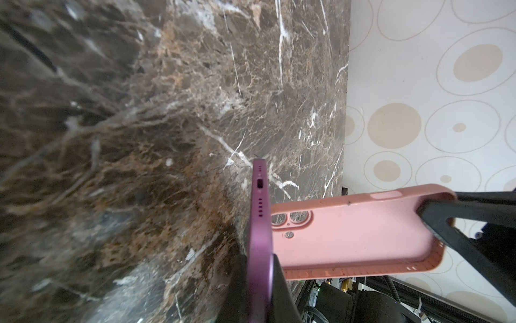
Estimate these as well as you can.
> Compute the offset of the purple phone from the fingertips (where they meet when closed) in the camera frame, x right, y down, z forward, in cm.
(0.3, -2.5, -2.5)
